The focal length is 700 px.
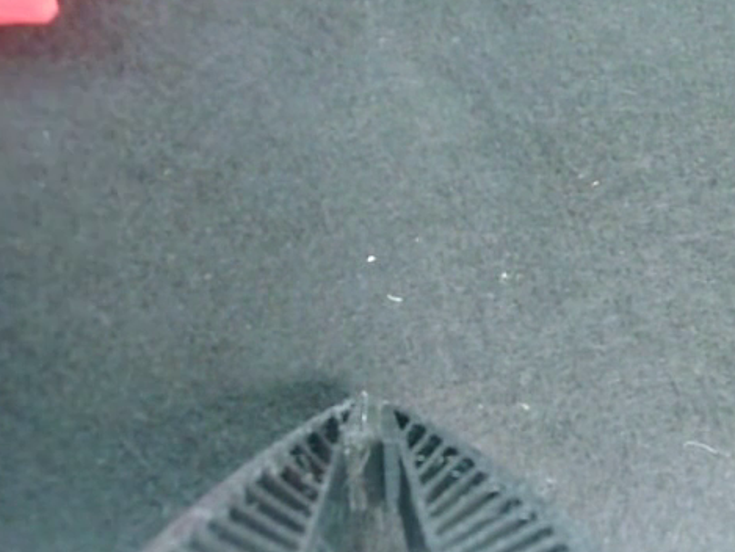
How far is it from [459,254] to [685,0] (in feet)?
0.269

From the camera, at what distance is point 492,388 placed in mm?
143

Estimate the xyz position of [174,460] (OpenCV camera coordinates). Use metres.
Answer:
(-0.036, 0.035, 0.137)

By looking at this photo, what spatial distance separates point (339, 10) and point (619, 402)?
0.337 ft

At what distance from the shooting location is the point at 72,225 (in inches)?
5.70

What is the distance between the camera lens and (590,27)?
15.9 cm

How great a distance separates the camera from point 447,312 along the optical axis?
145mm

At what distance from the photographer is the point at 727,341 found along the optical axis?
5.79 inches

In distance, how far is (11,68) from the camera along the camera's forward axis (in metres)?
0.150

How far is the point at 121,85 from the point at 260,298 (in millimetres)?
52

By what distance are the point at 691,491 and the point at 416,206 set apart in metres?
0.083

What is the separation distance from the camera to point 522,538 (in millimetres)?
91

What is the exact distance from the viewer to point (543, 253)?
14.8cm

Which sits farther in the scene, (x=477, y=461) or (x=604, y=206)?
(x=604, y=206)

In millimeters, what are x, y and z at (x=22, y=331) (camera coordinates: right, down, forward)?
(-65, 11, 141)

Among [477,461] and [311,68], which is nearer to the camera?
[477,461]

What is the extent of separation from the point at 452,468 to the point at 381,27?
0.097 meters

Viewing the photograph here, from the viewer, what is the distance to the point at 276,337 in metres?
0.142

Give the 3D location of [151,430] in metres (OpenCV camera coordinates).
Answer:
(-0.041, 0.029, 0.138)

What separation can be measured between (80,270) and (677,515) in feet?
0.424
